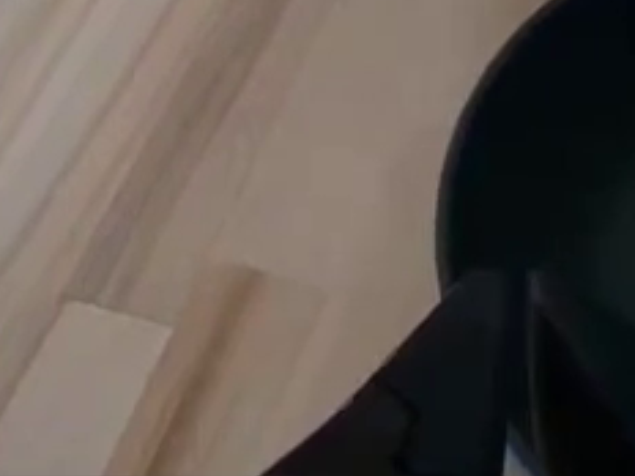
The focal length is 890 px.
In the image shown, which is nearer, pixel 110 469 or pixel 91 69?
pixel 110 469

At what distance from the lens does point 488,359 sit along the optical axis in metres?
0.080

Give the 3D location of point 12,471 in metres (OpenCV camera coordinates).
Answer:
(-0.091, 0.070, 0.290)

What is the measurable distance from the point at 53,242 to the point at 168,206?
0.042 m

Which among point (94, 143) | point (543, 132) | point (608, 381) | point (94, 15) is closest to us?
point (608, 381)

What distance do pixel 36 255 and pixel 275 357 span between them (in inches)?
3.96

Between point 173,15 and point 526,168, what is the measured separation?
210mm

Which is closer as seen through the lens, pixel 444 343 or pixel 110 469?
pixel 444 343

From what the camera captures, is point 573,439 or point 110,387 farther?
point 110,387

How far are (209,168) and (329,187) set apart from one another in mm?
47

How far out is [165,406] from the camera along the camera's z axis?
287 mm

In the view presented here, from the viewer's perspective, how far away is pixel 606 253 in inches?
8.57

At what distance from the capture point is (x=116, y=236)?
324 millimetres

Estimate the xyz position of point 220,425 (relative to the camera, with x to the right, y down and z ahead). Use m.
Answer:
(-0.028, 0.056, 0.279)

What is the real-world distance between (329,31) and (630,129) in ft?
0.517

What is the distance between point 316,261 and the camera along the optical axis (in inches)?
11.72

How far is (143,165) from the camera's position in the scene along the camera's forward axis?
1.107ft

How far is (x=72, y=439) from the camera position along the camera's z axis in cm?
29.0

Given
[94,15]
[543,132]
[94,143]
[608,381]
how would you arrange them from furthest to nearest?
1. [94,15]
2. [94,143]
3. [543,132]
4. [608,381]

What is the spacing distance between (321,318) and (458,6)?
0.445 ft

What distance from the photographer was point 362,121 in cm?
32.0

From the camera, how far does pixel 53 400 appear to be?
0.298 meters

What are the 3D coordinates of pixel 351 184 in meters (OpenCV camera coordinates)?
(0.013, -0.019, 0.309)
